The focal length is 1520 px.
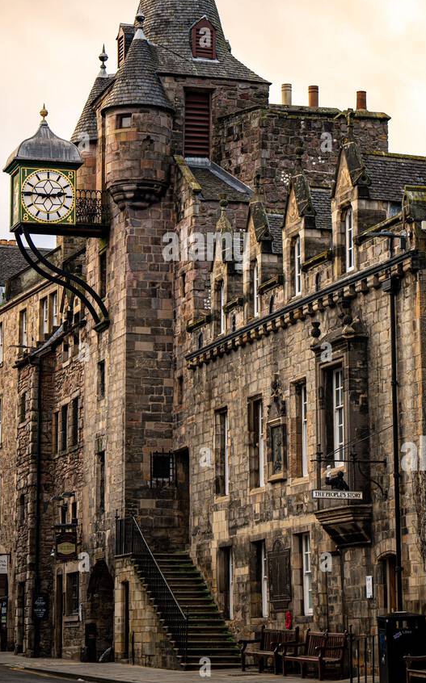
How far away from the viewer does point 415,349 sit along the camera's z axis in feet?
90.8

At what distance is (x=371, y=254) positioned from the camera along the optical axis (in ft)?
97.2

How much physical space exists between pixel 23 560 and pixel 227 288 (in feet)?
52.4

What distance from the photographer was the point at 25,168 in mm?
41177

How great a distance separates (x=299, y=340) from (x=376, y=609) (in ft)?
21.8

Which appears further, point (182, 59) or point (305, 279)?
point (182, 59)

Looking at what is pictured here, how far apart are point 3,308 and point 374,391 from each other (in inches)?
1220

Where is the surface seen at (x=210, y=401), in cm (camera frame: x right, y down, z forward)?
(-6, 151, 3839)

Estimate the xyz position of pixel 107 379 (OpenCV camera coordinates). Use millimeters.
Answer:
(-2956, 1079, 42930)

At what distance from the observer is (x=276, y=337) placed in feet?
112

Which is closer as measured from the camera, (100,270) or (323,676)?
(323,676)

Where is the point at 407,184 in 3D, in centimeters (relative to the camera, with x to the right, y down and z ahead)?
(391, -315, 3052)

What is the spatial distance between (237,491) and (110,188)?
1006 cm

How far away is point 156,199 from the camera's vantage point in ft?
137

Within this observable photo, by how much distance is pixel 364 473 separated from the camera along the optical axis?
95.1 ft

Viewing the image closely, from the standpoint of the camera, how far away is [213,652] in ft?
116

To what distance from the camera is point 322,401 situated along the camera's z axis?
31.1 m

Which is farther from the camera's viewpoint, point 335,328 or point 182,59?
point 182,59

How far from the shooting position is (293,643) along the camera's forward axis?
102ft

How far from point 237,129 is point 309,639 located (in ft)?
56.3

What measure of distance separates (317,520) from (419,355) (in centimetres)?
511
